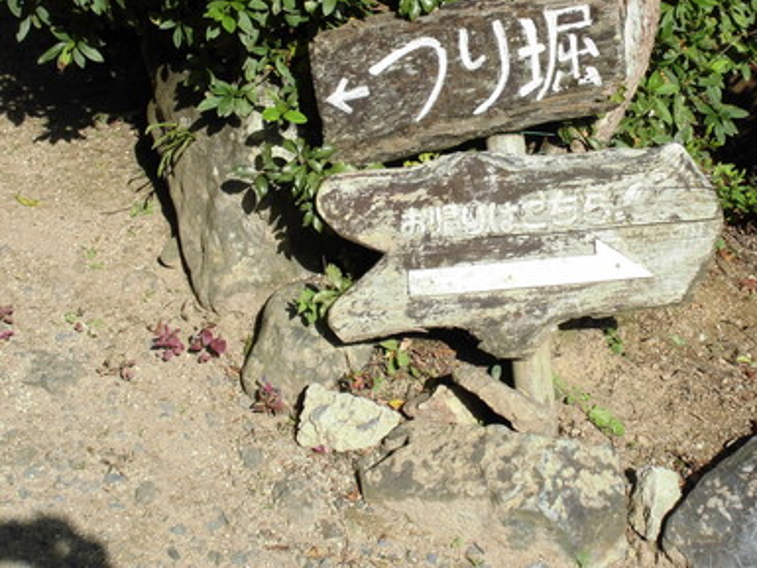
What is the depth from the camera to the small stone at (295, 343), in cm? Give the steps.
Edge pixels: (241, 382), (373, 347)
True size across the view ≈ 24.4 cm
Size in pixels = √((373 − 241)² + (382 − 347)²) = 137 px
Focal length ≈ 1590 px
Distance = focal length × true size ÷ size in pixels = 1590 × 24.4 ÷ 137 = 283.2 cm
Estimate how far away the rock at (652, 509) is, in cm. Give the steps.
Edge pixels: (662, 466), (647, 541)
True size across the view ≈ 12.0 cm
Size in pixels = √((662 − 647)² + (541 − 466)²) = 76 px
Distance = focal length × true size ÷ size in pixels = 1590 × 12.0 ÷ 76 = 251.1 cm
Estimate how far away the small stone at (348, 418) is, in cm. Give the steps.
Edge pixels: (303, 396), (399, 423)
True size across the view ≈ 17.0 cm
Size in pixels = √((399 − 303)² + (423 − 396)²) = 100 px
Distance = focal length × true size ÷ size in pixels = 1590 × 17.0 ÷ 100 = 270.3 cm
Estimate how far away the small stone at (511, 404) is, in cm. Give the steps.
Edge pixels: (453, 370), (556, 434)
True size across the view ≈ 20.5 cm
Size in pixels = √((556 − 453)² + (434 − 370)²) = 121 px
Distance = focal length × true size ÷ size in pixels = 1590 × 20.5 ÷ 121 = 269.4 cm
